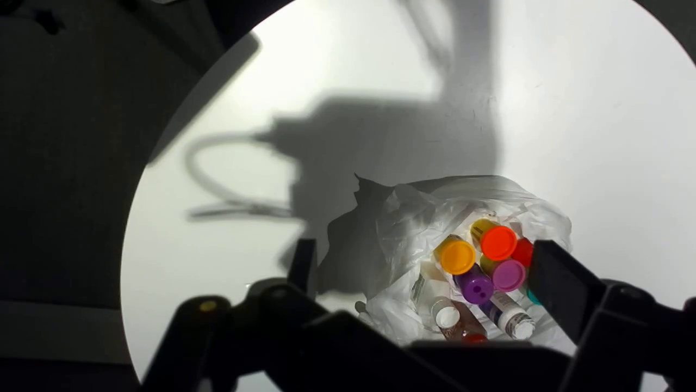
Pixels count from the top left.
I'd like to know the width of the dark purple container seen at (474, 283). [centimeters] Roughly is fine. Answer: 5 centimeters
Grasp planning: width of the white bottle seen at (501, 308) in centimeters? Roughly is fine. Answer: 5 centimeters
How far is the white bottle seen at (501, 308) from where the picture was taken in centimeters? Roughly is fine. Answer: 62 centimeters
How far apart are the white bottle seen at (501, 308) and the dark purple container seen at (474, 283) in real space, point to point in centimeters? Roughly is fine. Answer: 7 centimeters
